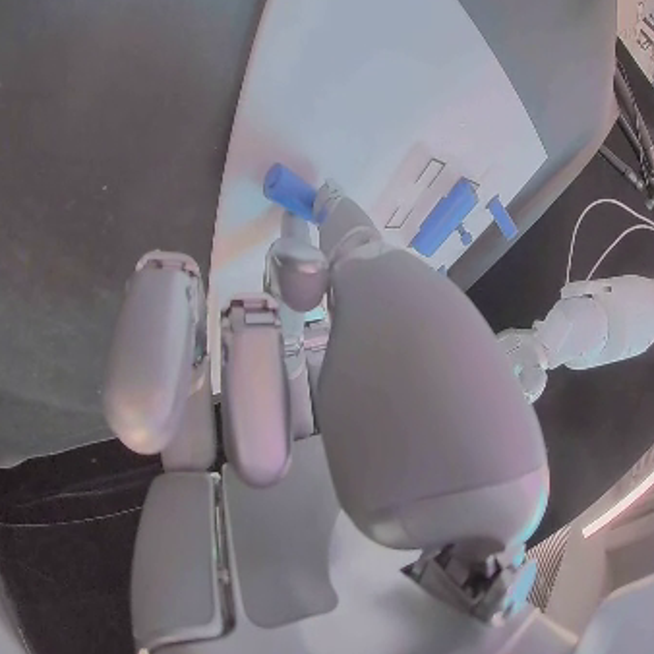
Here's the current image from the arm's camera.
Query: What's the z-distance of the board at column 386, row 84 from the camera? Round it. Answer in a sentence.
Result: Along the camera's viewing axis, the board at column 386, row 84 is 4 inches out.
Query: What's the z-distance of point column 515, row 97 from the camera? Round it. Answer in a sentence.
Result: Along the camera's viewing axis, point column 515, row 97 is 5 inches out.
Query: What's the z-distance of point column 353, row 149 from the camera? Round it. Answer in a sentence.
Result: Along the camera's viewing axis, point column 353, row 149 is 5 inches out.
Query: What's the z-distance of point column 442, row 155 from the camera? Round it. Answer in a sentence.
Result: Along the camera's viewing axis, point column 442, row 155 is 6 inches out.
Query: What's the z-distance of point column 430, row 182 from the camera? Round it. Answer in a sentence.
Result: Along the camera's viewing axis, point column 430, row 182 is 6 inches out.
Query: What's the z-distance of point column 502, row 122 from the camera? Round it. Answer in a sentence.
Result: Along the camera's viewing axis, point column 502, row 122 is 6 inches out.
